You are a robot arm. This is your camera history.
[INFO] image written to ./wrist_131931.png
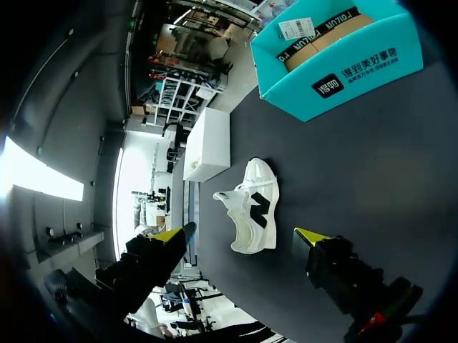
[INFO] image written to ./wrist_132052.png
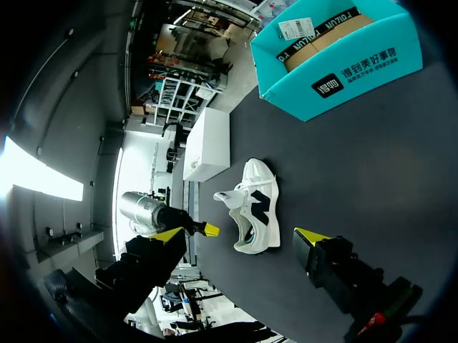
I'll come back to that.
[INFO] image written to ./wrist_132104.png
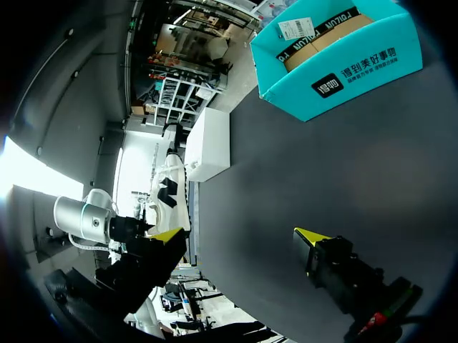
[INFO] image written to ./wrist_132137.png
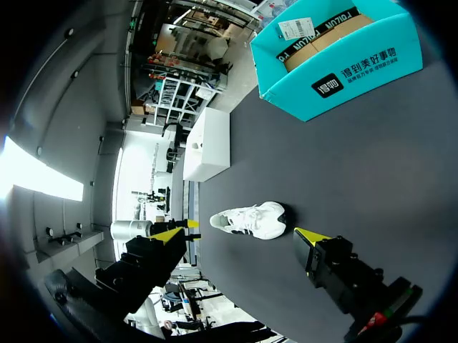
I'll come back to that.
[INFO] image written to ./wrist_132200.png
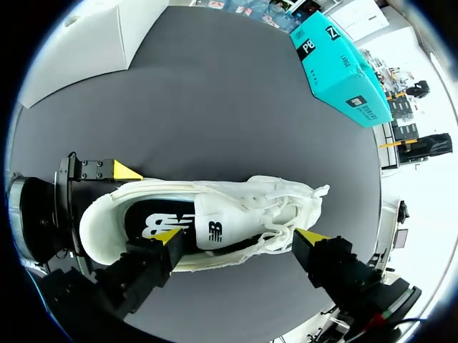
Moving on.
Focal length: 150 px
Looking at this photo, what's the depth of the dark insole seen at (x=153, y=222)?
12.9 centimeters.

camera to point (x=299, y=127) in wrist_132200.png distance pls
27.6 centimeters.

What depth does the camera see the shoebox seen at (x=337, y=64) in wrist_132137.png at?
16.3 centimeters.

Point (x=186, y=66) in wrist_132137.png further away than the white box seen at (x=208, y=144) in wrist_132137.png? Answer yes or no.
Yes.

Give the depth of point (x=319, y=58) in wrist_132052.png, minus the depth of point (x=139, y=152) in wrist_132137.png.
-403.4 centimeters.

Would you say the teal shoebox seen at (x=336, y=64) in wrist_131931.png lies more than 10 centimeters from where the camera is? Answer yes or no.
Yes.

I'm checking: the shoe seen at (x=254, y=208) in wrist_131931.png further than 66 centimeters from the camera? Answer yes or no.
No.

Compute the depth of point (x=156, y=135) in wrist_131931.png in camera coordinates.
444.4 centimeters.

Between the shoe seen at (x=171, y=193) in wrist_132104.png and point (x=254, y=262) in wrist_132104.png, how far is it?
36.6 centimeters.

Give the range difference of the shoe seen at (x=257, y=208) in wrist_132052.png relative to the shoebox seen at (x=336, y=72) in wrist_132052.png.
21.7 centimeters.

